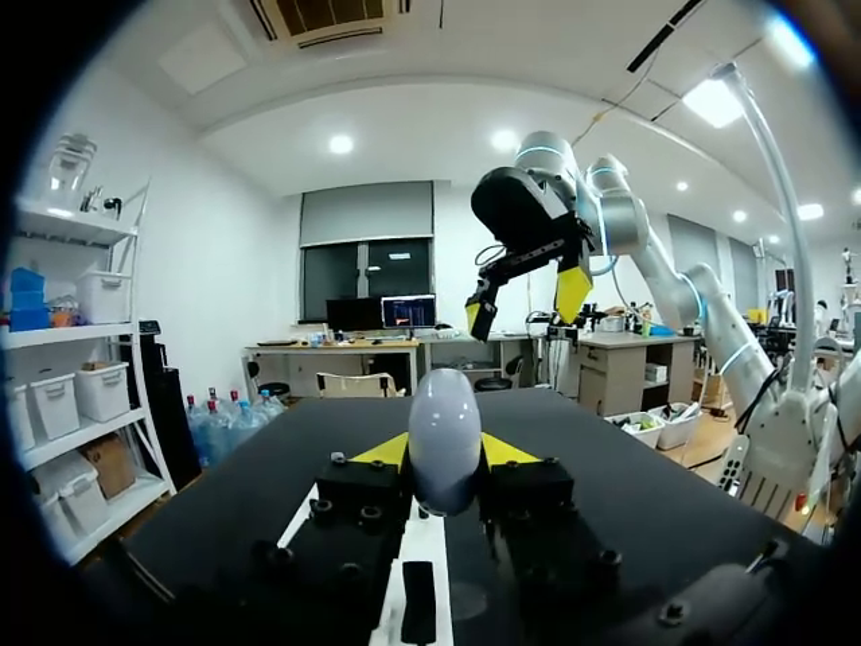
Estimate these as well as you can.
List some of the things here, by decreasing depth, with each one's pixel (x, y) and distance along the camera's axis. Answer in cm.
- computer monitor: [398, 311], 266.3 cm
- computer monitor: [349, 314], 257.3 cm
- wooden desk: [358, 347], 215.5 cm
- beige chair: [330, 385], 145.7 cm
- clear plastic water bottle: [248, 421], 132.6 cm
- clear plastic water bottle: [215, 425], 122.8 cm
- white storage bin: [651, 438], 119.8 cm

